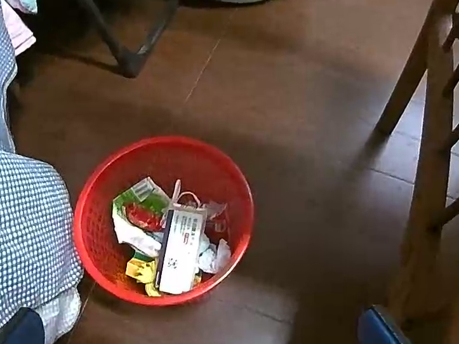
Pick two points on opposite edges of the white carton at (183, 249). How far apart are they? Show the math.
True size ≈ 4.8 cm
Opposite edges: (160, 245), (199, 252)
Size in the image = √((199 − 160)² + (252 − 245)²) = 40 px
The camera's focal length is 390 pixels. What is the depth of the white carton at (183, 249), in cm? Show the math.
Depth = focal length × true size / size in the image = 390 × 4.8 / 40 = 46.8 cm
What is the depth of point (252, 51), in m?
0.78
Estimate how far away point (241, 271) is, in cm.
59.0
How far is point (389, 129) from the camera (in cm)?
66.2
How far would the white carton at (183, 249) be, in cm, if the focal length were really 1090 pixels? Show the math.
Depth = focal length × true size / size in the image = 1090 × 4.8 / 40 = 130.8 cm
